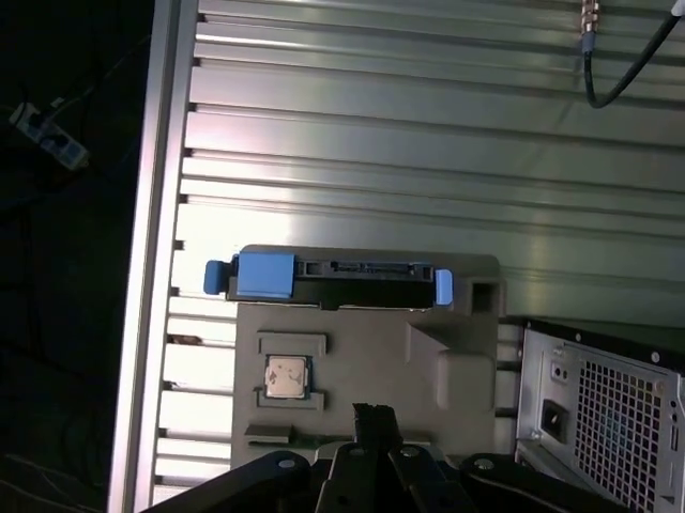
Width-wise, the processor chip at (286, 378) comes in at 34 mm.
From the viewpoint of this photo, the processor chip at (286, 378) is 340 mm away.
